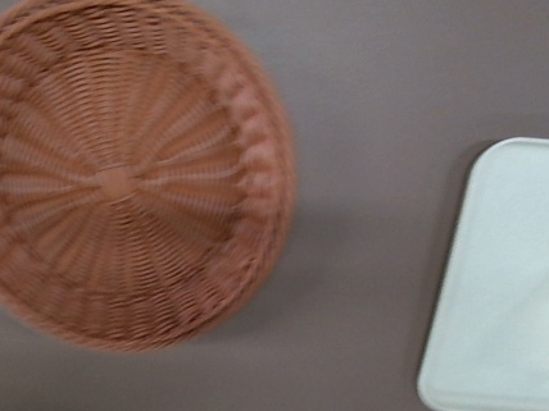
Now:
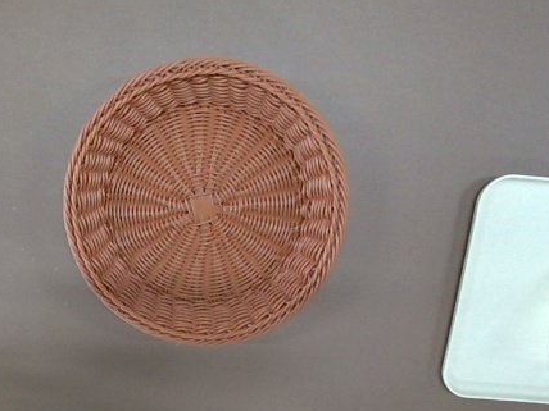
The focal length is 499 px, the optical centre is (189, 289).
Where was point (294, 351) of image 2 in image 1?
[238, 354]
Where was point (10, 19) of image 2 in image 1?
out of view
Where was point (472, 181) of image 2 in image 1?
[466, 146]
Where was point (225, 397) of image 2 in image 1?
[158, 404]
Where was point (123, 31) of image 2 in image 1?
out of view
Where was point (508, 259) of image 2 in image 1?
[508, 246]
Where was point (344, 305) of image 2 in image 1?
[299, 301]
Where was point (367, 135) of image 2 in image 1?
[328, 85]
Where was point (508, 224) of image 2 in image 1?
[510, 202]
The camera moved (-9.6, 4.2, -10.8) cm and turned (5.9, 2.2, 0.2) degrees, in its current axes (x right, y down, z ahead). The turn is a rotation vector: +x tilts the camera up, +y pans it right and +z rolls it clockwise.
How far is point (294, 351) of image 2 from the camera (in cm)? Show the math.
Same point in image 1: (238, 354)
Lens distortion: small
Corrected for the turn = (238, 354) rotated by (-5.9, -2.2, -0.2) degrees = (220, 407)
Parallax in x = 220 - 294 = -74 px
Pixels from centre = 220 - 189 = 31 px
Depth = (focal length * move right - pixels from centre * move ahead) / parallax = (499 * (-9.6) - 31 * (-10.8)) / (-74) = (-4790.4 - (-334.8)) / (-74) = -4455.6 / (-74) = 60.2 cm
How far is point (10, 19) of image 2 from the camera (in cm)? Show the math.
Same point in image 1: out of view, so can't triangulate
Estimated depth ~ 52.7 cm
